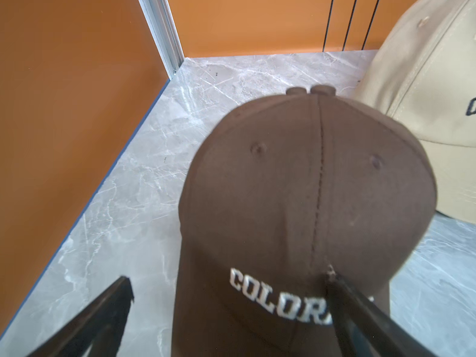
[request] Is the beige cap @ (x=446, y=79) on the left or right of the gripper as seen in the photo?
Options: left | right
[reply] right
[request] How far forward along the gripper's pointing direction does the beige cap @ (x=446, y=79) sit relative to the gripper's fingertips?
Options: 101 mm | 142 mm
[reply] 142 mm
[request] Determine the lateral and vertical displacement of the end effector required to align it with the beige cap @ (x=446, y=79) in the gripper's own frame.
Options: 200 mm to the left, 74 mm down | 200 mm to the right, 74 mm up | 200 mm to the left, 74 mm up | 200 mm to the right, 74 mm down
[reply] 200 mm to the right, 74 mm up
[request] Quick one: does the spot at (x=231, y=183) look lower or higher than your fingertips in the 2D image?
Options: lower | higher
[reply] higher
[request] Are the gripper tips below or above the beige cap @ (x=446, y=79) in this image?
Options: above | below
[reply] below
